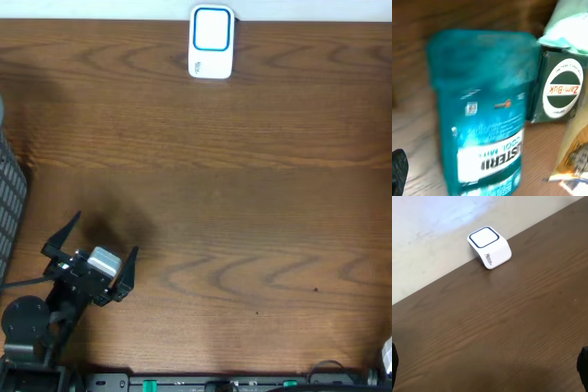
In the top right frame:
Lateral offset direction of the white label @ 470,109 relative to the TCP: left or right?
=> Left!
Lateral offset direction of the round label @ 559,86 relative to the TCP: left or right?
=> Right!
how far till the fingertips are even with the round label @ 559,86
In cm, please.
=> Estimated 7.9 centimeters.
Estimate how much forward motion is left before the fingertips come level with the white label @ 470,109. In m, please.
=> About 0.026 meters along the axis.
